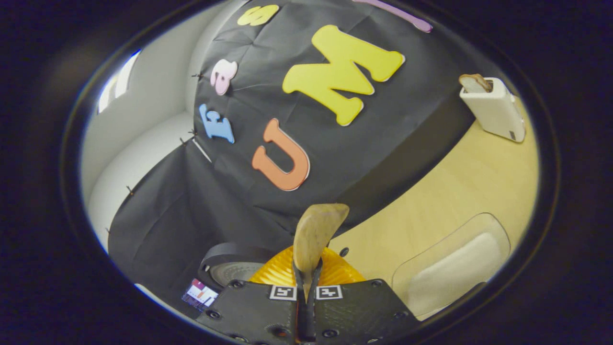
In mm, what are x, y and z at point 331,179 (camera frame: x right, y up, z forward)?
(112, 32, 646)

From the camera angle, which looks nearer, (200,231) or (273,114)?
(273,114)

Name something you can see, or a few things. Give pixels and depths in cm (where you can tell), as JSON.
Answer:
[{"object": "white toaster", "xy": [493, 109]}, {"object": "spoon", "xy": [316, 232], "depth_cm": 10.1}, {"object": "cooker lid", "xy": [232, 268]}]

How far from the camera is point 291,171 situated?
72.2 centimetres

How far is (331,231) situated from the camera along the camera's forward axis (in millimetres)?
105

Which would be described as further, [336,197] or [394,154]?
[336,197]

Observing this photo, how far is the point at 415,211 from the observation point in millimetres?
407

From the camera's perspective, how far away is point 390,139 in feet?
1.457

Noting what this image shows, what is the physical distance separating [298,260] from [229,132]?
0.881 metres

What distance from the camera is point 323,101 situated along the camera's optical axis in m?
0.465

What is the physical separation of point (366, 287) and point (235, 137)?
892mm

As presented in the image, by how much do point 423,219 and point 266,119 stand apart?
28.81 inches

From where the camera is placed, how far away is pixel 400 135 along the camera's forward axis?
0.419 metres

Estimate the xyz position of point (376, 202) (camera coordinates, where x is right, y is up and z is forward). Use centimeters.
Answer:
(31.4, -8.0, 62.9)

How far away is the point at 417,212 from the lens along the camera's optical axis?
0.400 m

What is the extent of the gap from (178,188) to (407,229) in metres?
1.306

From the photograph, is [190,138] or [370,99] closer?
[370,99]

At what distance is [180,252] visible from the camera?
0.810 meters
